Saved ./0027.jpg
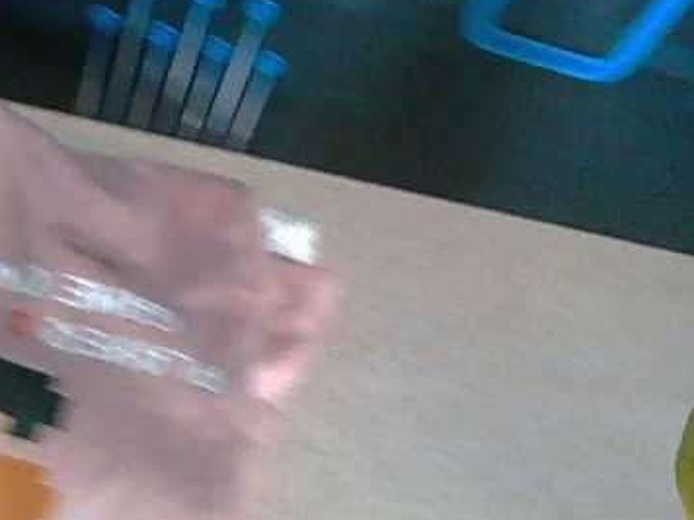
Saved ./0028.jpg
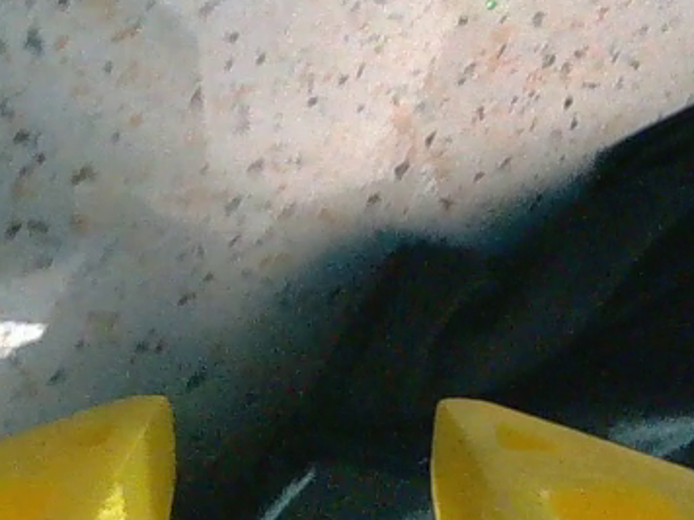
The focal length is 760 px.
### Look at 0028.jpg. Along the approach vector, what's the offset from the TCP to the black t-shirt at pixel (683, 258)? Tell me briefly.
Roughly 56 mm.

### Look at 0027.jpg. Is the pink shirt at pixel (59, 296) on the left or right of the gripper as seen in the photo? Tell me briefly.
Left, as far as I can tell.

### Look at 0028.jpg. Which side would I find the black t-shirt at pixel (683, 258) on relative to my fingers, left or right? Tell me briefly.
The answer is right.

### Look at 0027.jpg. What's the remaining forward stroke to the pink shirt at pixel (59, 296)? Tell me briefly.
The pink shirt at pixel (59, 296) is 208 mm ahead.

